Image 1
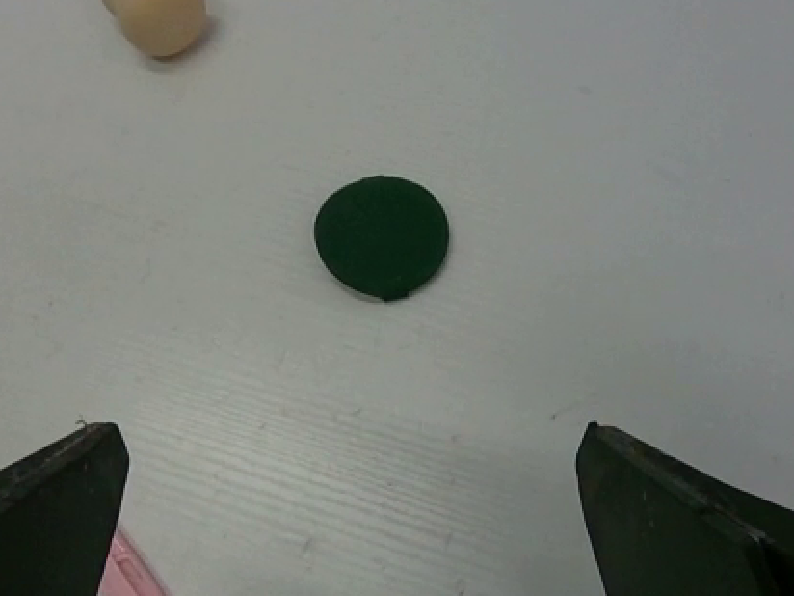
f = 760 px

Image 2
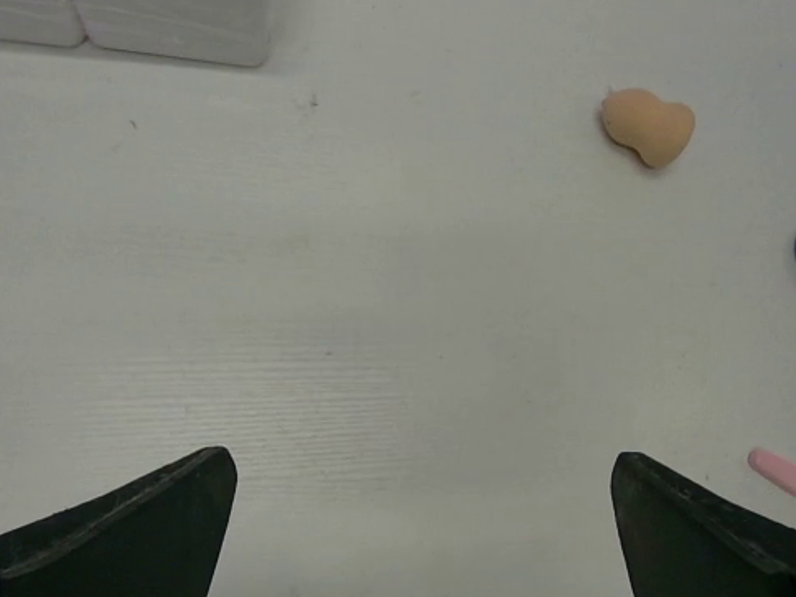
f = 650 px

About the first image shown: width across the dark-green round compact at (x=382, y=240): 5.1 cm
